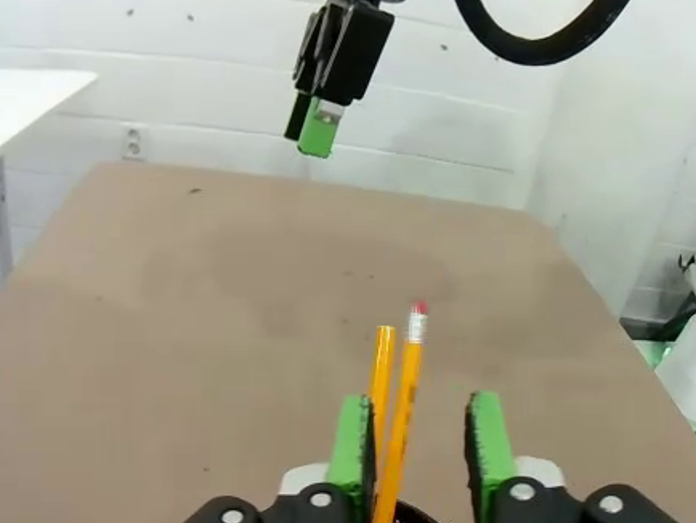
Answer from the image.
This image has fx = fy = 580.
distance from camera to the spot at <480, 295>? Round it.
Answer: about 56 centimeters
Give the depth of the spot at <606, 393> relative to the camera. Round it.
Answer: about 45 centimeters
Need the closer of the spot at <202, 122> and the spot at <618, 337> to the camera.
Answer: the spot at <618, 337>
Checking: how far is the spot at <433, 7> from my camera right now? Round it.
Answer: about 145 centimeters
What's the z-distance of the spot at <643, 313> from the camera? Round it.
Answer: about 200 centimeters
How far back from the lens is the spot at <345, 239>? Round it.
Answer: about 61 centimeters
